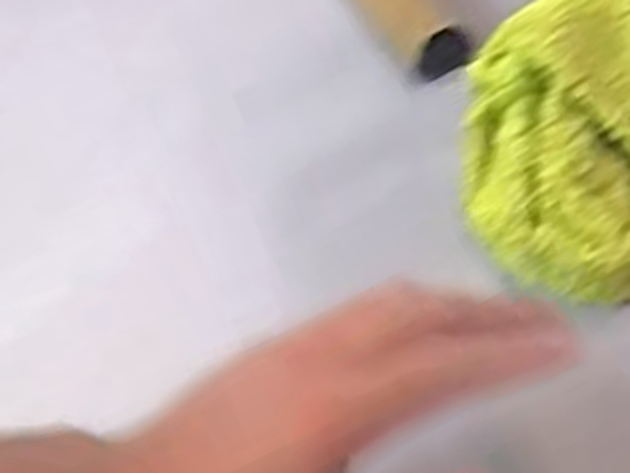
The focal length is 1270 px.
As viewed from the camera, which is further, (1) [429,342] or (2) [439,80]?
(2) [439,80]

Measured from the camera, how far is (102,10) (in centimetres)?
76.1

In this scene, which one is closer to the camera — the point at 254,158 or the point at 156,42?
the point at 254,158

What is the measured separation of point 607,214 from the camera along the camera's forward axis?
0.514 meters

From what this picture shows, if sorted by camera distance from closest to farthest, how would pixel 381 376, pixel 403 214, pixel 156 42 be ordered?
pixel 381 376
pixel 403 214
pixel 156 42

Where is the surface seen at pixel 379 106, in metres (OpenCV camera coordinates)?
(0.032, -0.064, 0.629)

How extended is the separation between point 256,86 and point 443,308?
0.259 m

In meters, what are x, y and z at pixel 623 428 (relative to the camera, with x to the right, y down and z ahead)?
(0.124, 0.078, 0.510)

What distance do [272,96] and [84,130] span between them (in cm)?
10.8

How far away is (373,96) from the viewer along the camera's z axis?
2.076 feet

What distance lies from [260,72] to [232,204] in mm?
78

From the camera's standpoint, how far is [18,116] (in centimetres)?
73.2

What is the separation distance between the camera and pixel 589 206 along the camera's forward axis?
0.514m

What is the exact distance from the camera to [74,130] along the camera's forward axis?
69.1 centimetres

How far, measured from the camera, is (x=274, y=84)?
653 mm

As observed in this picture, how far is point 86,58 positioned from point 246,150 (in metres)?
0.146

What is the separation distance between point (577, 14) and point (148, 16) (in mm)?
293

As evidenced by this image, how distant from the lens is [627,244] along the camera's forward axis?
51.1cm

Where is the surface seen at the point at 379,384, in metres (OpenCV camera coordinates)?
(0.021, 0.048, 0.413)

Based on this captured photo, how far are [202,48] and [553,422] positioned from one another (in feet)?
0.963

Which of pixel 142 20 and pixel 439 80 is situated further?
pixel 142 20

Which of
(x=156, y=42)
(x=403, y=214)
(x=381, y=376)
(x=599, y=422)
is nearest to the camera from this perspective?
(x=381, y=376)

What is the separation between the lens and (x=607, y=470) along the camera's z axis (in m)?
0.508
